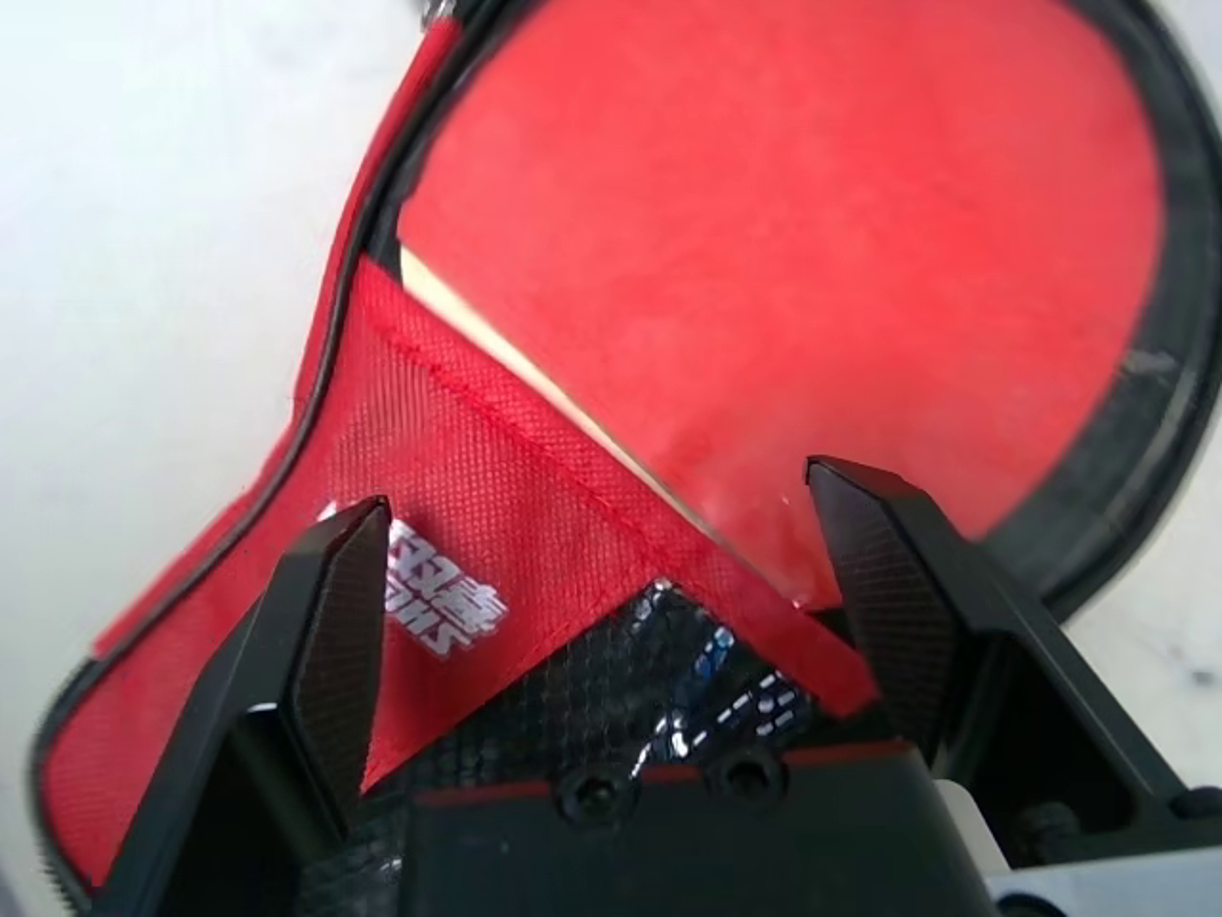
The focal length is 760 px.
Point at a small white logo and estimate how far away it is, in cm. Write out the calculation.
Location: (447, 610)
Edges: (406, 627), (453, 562)
Apparent span = √((453 - 406)² + (627 - 562)²) = 80 px
True span ≈ 1.6 cm
Depth = focal length · true span / apparent span = 760 · 1.6 / 80 = 15.2 cm
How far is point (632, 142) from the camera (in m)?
0.169
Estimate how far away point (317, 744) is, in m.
0.088
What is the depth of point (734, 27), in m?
0.170
